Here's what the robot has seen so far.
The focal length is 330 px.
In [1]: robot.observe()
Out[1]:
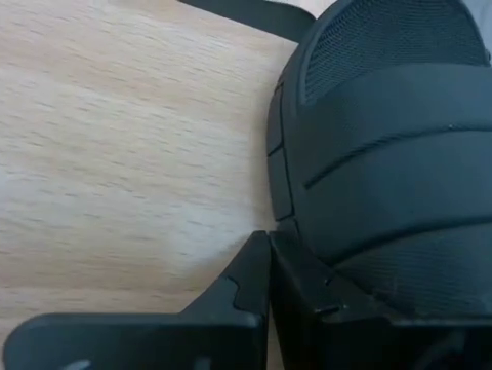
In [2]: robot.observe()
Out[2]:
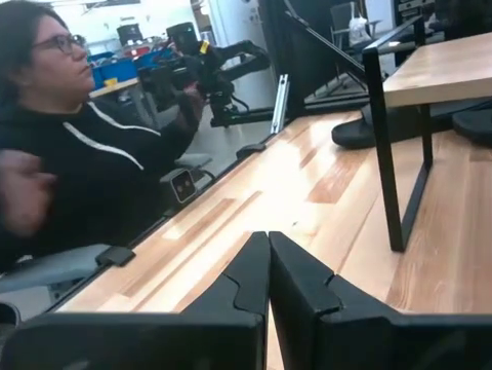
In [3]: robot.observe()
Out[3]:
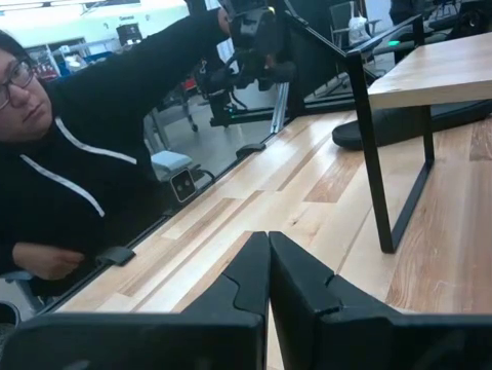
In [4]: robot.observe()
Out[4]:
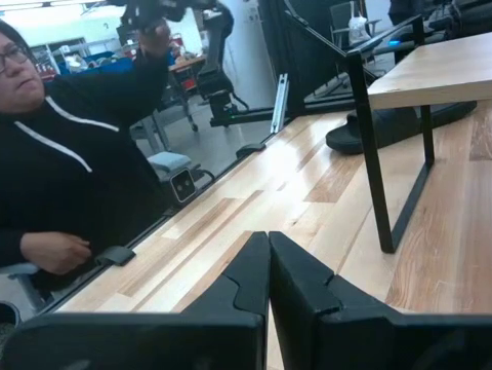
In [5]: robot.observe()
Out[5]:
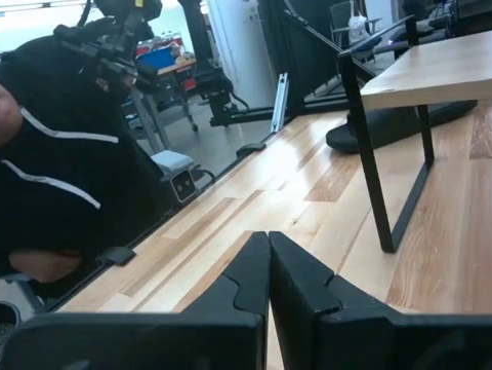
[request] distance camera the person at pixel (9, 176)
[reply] 437mm
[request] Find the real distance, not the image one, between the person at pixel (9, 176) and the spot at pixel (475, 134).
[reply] 650mm
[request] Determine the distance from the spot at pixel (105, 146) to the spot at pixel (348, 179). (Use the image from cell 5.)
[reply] 367mm
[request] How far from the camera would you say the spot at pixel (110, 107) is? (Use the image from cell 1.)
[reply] 108mm
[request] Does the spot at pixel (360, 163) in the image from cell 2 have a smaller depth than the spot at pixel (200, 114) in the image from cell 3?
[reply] yep
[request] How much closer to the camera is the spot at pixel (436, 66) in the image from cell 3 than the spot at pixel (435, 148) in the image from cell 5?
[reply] 211mm
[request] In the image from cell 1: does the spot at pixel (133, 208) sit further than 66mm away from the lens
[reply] yep
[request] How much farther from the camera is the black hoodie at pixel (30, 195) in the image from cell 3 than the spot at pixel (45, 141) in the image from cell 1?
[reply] 375mm
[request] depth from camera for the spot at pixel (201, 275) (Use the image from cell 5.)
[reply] 346mm
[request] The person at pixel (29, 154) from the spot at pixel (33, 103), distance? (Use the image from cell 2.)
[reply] 97mm
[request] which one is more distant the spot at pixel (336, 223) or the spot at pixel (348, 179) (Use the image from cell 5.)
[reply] the spot at pixel (348, 179)
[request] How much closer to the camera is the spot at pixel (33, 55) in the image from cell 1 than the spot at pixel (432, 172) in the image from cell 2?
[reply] 314mm
